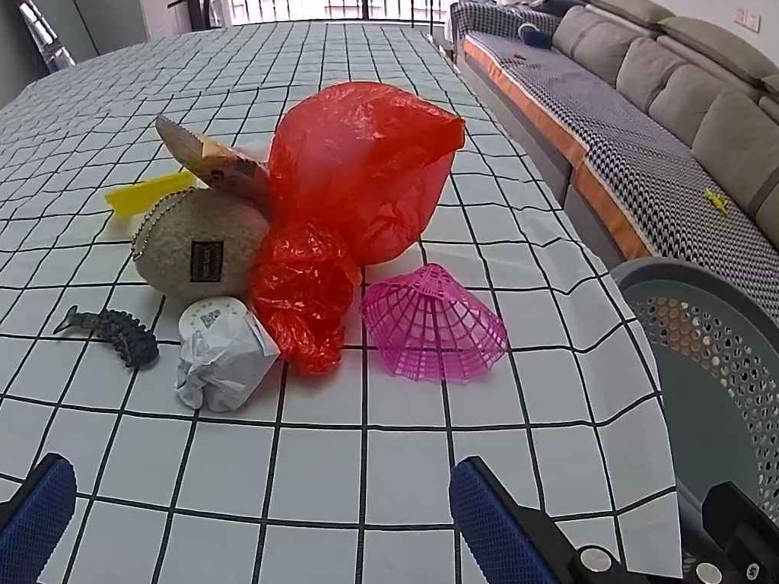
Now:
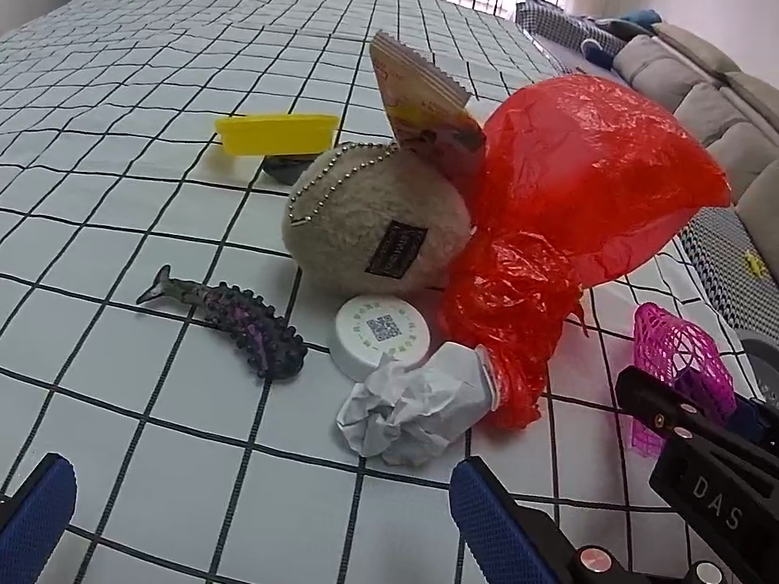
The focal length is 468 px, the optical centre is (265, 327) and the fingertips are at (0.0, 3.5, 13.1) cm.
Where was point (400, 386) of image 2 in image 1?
[194, 349]
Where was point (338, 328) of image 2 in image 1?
[180, 325]
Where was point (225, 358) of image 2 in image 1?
[111, 360]
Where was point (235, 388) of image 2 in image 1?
[115, 377]
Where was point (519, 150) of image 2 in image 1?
[291, 162]
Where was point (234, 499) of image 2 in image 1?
[109, 446]
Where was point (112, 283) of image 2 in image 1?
[41, 325]
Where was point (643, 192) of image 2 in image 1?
[378, 163]
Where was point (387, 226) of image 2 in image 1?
[190, 246]
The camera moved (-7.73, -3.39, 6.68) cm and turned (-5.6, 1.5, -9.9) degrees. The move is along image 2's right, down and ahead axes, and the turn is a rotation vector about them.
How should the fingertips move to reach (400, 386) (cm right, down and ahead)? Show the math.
In image 1: (194, 349)
Lens distortion: small
Without the rotation = (194, 349) rotated by (5.6, -1.5, 9.9) degrees = (183, 290)
Shift in x = 183 - 400 = -217 px
Pixels from centre = 183 - 265 = -82 px
Depth = (focal length · move right - pixels from centre · move ahead) / shift = (468 · (-7.73) - (-82) · 6.68) / (-217) = (-3617.64 - (-547.76)) / (-217) = -3069.88 / (-217) = 14.1 cm
Right of the camera = (x - centre x) · depth / focal length = (400 - 265) · 14.1 / 468 = 4.1 cm
Down from the camera = (y - centre y) · depth / focal length = (386 - 327) · 14.1 / 468 = 1.8 cm
Offset = (right, down, depth) - fingertips = (4.1, 1.8, 14.1) - (0.0, 3.5, 13.1) = (4.1, -1.7, 1.0) cm
Between the fingers? maybe
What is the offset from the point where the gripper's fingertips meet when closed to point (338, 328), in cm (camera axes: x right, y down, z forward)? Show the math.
In image 1: (180, 325)
Lens distortion: small
Without the rotation = (180, 325) rotated by (5.6, -1.5, 9.9) degrees = (172, 263)
Shift in x = 172 - 338 = -166 px
Pixels from centre = 172 - 265 = -93 px
Depth = (focal length · move right - pixels from centre · move ahead) / shift = (468 · (-7.73) - (-93) · 6.68) / (-166) = (-3617.64 - (-621.24)) / (-166) = -2996.4 / (-166) = 18.1 cm
Right of the camera = (x - centre x) · depth / focal length = (338 - 265) · 18.1 / 468 = 2.8 cm
Down from the camera = (y - centre y) · depth / focal length = (328 - 327) · 18.1 / 468 = 0.0 cm
Offset = (right, down, depth) - fingertips = (2.8, 0.0, 18.1) - (0.0, 3.5, 13.1) = (2.8, -3.5, 5.0) cm
Between the fingers? no
